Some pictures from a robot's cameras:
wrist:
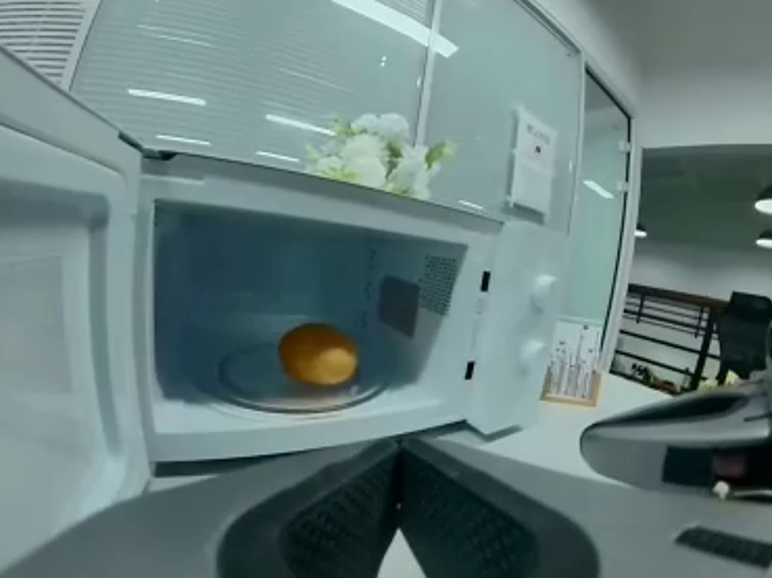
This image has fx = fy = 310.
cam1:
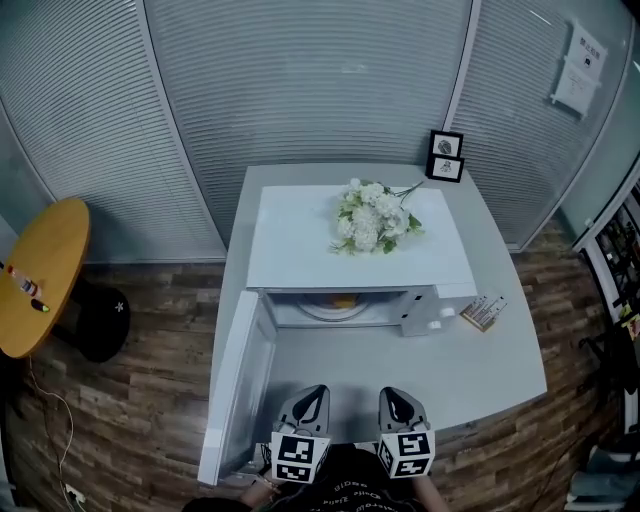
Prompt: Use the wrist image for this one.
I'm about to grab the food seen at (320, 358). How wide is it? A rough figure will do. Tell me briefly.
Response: Close to 0.08 m.

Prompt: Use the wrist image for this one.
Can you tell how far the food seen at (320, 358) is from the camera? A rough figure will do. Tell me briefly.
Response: The food seen at (320, 358) sits about 0.31 m away.

